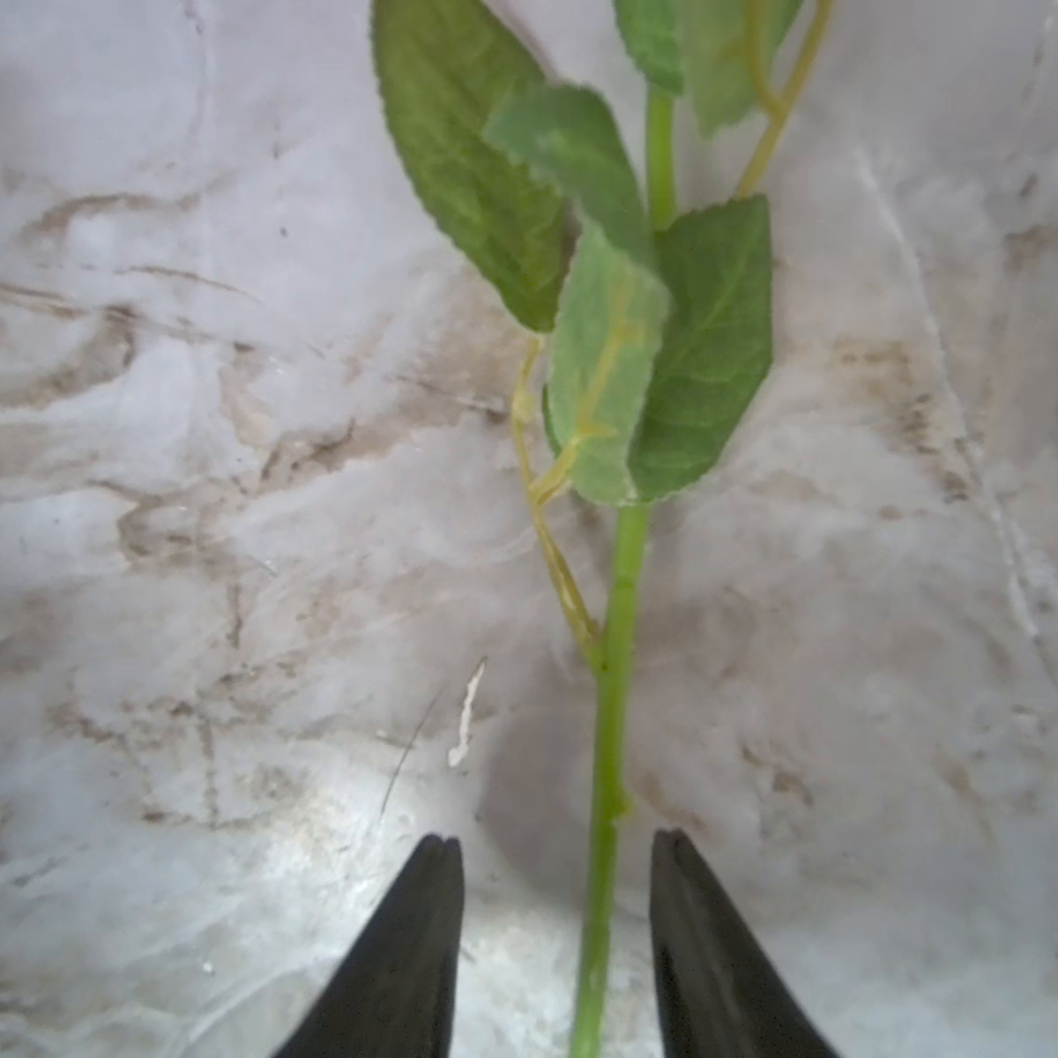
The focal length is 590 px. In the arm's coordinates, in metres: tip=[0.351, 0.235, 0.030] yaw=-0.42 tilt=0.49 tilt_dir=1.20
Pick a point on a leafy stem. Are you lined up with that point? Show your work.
Leafy stem: at (784, 104)
Where the gripper would land: (562, 824)
Offset right in the picture ~ 0.038 m
Offset up in the picture ~ 0.120 m
Picture right, in the arm's axes = (cos(yaw), sin(yaw)) = (cos(-0.42), sin(-0.42)) = (0.913, -0.408)
Picture up, in the arm's axes = (-sin(yaw), cos(yaw)) = (0.408, 0.913)
Move = offset right * picture right + offset up * picture up = 0.038 * (0.913, -0.408) + 0.120 * (0.408, 0.913) = (0.084, 0.094) m
Goal = tip + move = (0.351, 0.235) + (0.084, 0.094) = (0.435, 0.329) m
Distance to move = sqrt(0.084**2 + 0.094**2) = 0.126 m
Lined up (within 0.02 m)? 0.126 >= 0.02, so no
